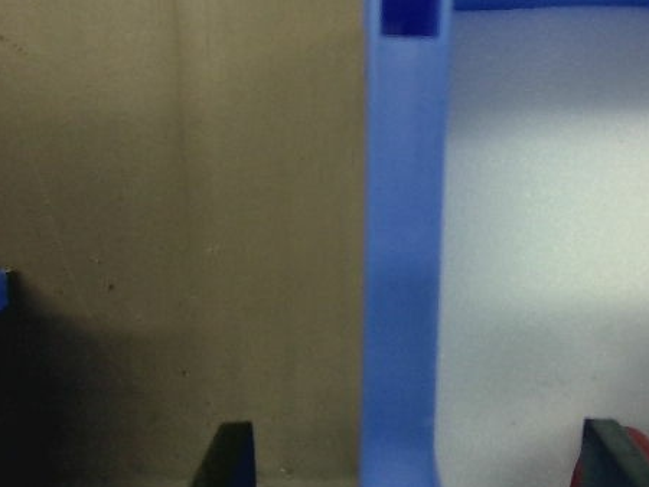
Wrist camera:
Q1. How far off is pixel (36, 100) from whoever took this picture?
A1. Looks like 0.233 m.

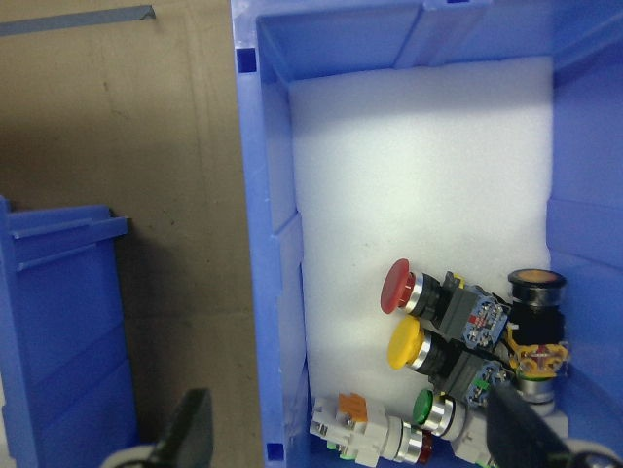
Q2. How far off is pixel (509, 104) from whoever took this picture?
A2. Looks like 0.300 m.

